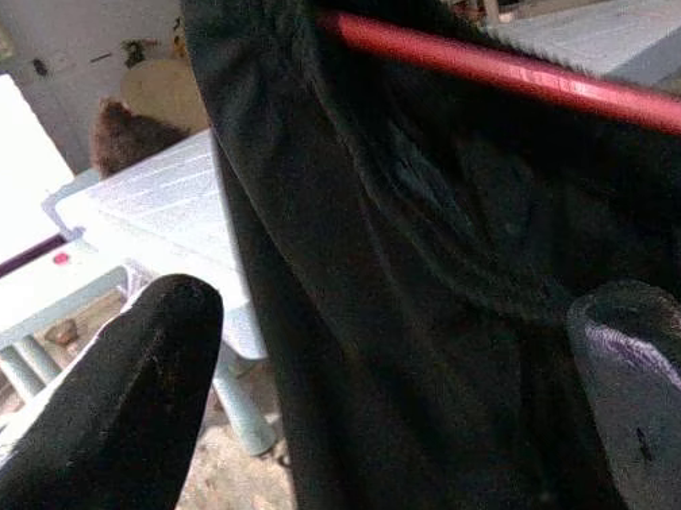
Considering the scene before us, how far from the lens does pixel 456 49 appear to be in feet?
0.459

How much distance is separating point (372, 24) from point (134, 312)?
0.329 feet

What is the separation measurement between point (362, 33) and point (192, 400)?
4.03 inches

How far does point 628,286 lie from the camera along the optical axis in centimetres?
8.6

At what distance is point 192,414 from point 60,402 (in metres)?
0.024

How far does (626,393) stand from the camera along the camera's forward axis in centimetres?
7.7

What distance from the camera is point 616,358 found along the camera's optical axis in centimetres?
7.8

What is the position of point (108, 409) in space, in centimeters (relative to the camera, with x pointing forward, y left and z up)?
(6.3, 2.6, -1.8)

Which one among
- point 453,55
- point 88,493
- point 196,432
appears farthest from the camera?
point 453,55

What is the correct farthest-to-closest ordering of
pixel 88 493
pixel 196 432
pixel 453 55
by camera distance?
pixel 453 55 → pixel 196 432 → pixel 88 493

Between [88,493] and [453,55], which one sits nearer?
[88,493]

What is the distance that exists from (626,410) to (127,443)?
68 mm

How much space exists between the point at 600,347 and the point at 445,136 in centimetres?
8.8

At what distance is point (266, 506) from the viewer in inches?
39.59

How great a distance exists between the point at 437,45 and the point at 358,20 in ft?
0.070

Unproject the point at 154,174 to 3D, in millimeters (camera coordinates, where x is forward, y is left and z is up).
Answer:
(883, 291, 126)

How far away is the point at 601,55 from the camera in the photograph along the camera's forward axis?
616 mm

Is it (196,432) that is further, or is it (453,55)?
(453,55)

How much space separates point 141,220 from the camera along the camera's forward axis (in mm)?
664

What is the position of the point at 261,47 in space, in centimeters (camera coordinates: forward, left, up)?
(14.5, 2.0, 5.3)

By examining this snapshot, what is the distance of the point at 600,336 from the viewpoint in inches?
3.27

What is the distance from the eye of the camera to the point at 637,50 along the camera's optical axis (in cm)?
59.3
